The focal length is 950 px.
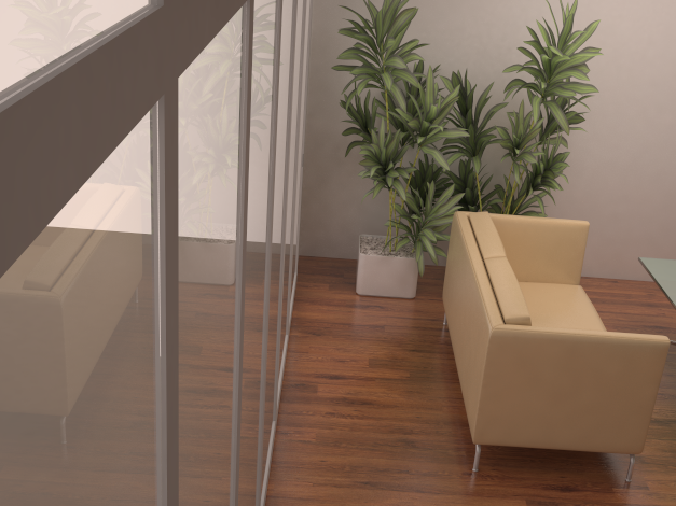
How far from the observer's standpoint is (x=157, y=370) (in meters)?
1.24

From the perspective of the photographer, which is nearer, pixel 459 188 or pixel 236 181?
pixel 236 181

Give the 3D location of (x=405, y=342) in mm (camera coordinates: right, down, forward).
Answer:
(433, 575, 6043)

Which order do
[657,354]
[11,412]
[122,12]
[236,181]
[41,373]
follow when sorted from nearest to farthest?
[11,412] < [41,373] < [122,12] < [236,181] < [657,354]

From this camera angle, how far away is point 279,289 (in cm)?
445

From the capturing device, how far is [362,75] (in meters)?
6.35

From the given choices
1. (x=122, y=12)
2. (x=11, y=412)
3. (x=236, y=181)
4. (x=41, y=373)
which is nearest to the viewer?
(x=11, y=412)

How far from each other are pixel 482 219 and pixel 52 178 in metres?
5.26

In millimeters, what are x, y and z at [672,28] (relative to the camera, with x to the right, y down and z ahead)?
(2321, -1552, 6725)

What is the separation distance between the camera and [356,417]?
5.13m

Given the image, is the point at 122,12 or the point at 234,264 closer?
the point at 122,12

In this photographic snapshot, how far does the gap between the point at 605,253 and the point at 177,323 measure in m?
6.40

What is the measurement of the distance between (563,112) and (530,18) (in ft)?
3.16

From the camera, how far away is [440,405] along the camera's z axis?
5.32m

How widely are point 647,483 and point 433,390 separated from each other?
132 centimetres

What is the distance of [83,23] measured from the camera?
0.79 metres

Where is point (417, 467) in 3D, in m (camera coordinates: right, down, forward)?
(0.40, 1.08, 4.70)

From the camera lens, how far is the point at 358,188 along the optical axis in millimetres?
7167

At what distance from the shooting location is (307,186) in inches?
282

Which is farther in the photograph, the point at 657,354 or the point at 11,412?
the point at 657,354

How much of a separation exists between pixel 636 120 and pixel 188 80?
20.1 ft

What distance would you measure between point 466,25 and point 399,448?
325 centimetres

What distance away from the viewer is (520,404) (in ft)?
14.9
